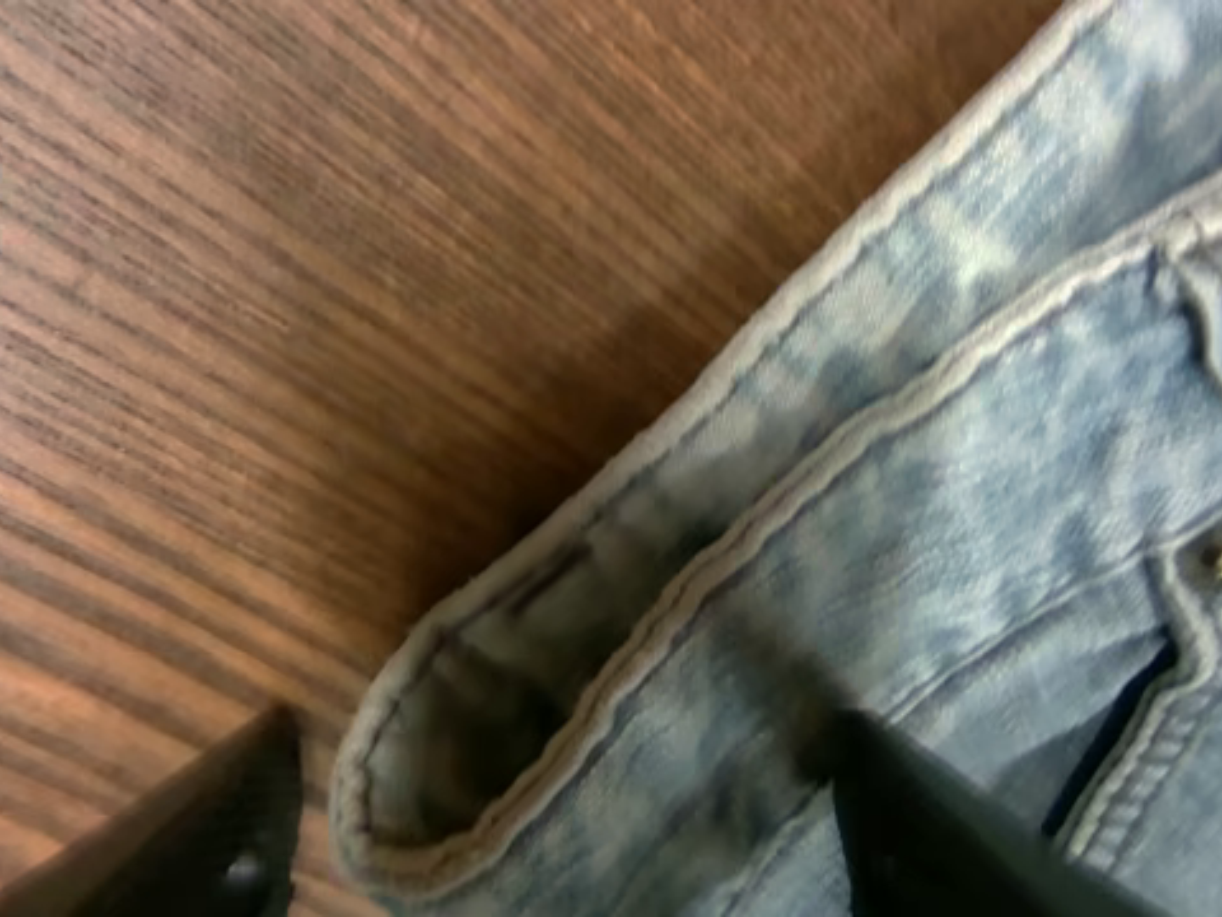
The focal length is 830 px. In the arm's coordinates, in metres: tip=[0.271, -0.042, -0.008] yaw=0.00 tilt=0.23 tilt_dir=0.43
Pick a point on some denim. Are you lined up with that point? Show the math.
Denim: at (1045, 396)
Going straight down, the gripper lands at: (566, 752)
Gap right in the picture ~ 0.048 m
Gap up in the picture ~ 0.042 m
Picture right, in the arm's axes = (cos(yaw), sin(yaw)) = (cos(0.00), sin(0.00)) = (1.000, 0.000)
Picture up, in the arm's axes = (-sin(yaw), cos(yaw)) = (0.000, 1.000)
Move = gap right * picture right + gap up * picture up = 0.048 * (1.000, 0.000) + 0.042 * (0.000, 1.000) = (0.048, 0.042) m
Target = tip + move = (0.271, -0.042) + (0.048, 0.042) = (0.319, 0.000) m
Length of the move = sqrt(0.048**2 + 0.042**2) = 0.064 m
Lined up (within 0.02 m)? 0.064 >= 0.02, so no
